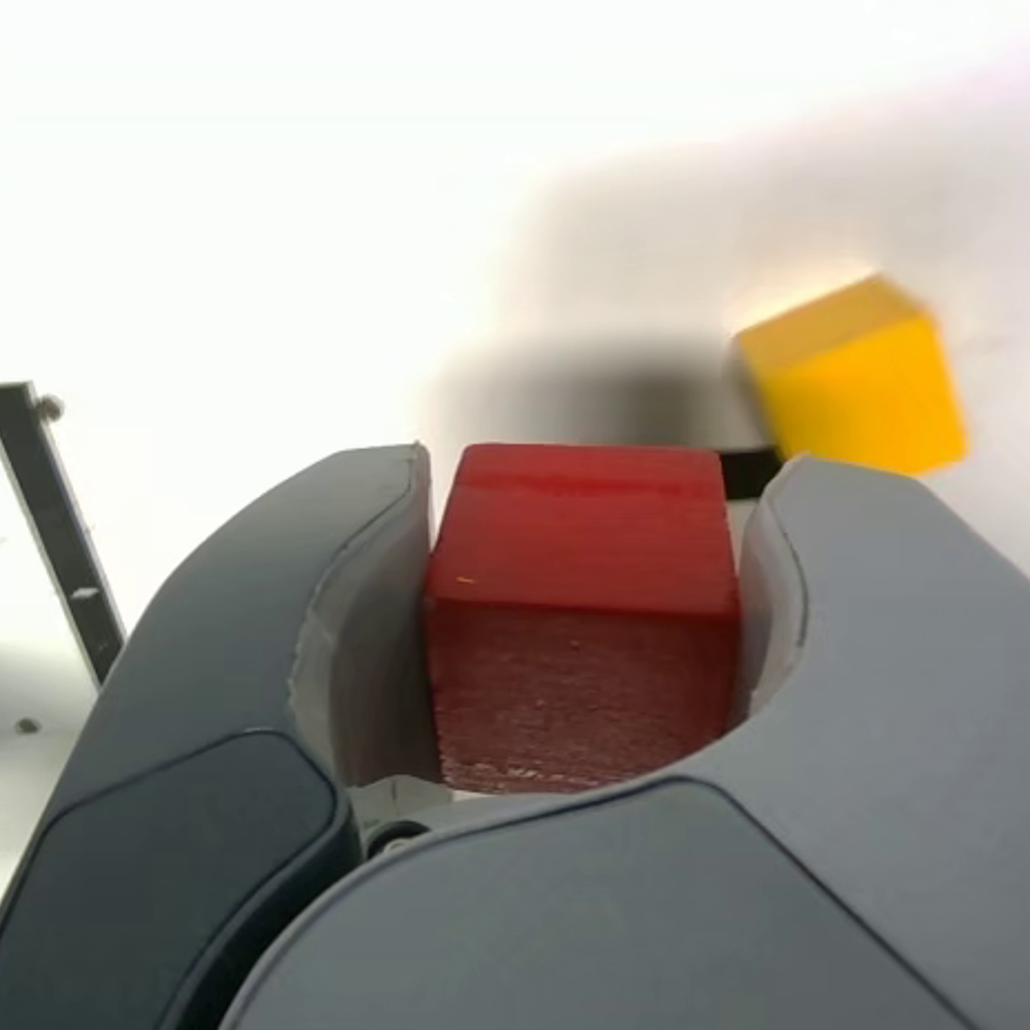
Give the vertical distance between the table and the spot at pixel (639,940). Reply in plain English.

It's 21.5 centimeters up.

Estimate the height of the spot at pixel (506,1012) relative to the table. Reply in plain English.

Its height is 22.0 centimeters.

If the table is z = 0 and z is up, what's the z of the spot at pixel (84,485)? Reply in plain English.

It's 0.0 centimeters up.

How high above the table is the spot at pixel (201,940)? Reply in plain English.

It's 21.4 centimeters up.

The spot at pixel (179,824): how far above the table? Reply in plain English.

Its height is 20.5 centimeters.

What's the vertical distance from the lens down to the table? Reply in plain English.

The camera is at 25.0 centimeters.

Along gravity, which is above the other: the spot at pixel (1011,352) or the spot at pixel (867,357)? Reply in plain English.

The spot at pixel (867,357) is higher.

